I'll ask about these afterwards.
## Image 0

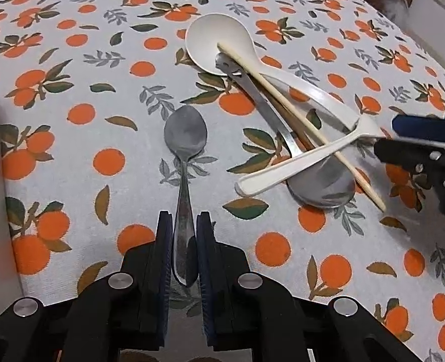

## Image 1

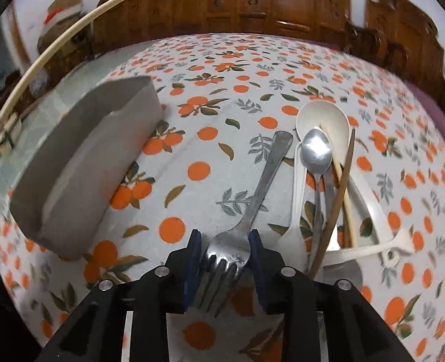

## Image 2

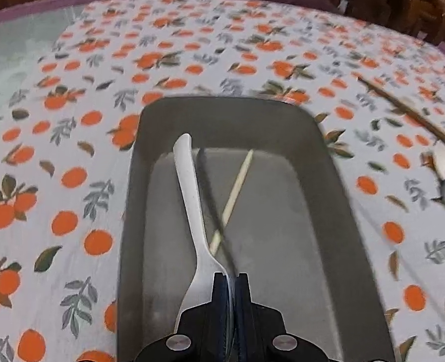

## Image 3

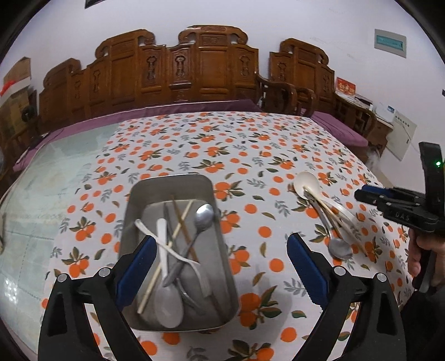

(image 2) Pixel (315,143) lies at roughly 20.8 centimetres from the camera.
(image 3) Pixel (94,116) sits 101.1 centimetres from the camera.
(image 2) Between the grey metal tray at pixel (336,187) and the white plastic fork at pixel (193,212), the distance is 8.9 centimetres.
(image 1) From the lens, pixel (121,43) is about 113.8 centimetres away.
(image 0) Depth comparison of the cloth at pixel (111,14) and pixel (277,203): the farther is the cloth at pixel (111,14).
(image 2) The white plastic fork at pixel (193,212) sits 18.4 centimetres from the camera.
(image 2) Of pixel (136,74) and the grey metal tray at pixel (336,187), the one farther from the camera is pixel (136,74).
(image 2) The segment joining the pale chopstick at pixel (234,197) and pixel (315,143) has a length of 7.0 centimetres.
